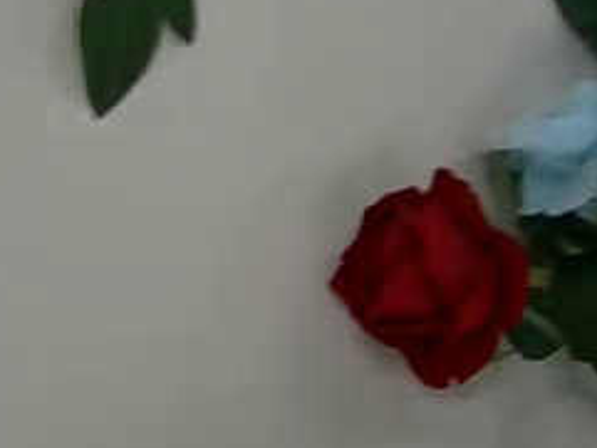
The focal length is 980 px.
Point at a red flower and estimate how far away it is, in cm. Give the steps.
Location: (437, 280)
Edges: (369, 210), (499, 340)
Size in the image = sqrt((499 - 369)**2 + (340 - 210)**2) = 184 px
Physical size ~ 8.1 cm
Distance from the camera = focal length * physical size / size in the image = 980 * 8.1 / 184 = 43.1 cm
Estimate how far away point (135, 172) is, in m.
0.45
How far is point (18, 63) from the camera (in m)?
0.45
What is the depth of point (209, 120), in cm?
47.3
